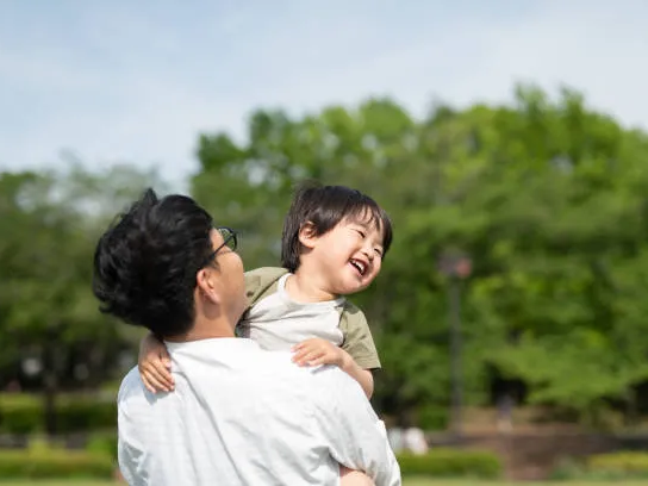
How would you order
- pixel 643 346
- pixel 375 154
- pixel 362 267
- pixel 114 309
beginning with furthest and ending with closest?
pixel 375 154 > pixel 643 346 > pixel 362 267 > pixel 114 309

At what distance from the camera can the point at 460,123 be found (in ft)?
124

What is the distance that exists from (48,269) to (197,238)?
32900 millimetres

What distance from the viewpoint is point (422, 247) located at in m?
32.6

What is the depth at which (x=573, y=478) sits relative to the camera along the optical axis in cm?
2759

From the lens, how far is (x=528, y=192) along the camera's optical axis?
107 ft

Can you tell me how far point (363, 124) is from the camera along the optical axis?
4543 cm

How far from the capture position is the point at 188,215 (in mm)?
2797

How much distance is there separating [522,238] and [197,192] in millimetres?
9684

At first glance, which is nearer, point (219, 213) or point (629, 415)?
point (219, 213)

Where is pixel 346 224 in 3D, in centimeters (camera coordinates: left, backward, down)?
(-6, -337, -5)

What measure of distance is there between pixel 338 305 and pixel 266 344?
26cm

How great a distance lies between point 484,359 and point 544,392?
4636 mm

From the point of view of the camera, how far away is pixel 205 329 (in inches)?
111

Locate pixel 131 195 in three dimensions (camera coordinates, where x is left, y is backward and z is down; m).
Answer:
(5.78, -35.04, -1.41)

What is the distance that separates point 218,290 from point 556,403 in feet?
121

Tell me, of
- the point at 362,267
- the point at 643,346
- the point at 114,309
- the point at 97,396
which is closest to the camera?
the point at 114,309

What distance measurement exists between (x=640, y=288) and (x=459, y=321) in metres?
7.24

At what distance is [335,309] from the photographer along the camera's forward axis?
11.0ft

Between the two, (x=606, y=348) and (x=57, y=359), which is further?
(x=57, y=359)

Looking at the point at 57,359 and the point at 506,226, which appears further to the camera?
the point at 57,359

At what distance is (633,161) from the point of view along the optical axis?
36.3 m

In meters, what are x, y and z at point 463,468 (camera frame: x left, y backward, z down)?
(-3.11, -25.92, 5.02)
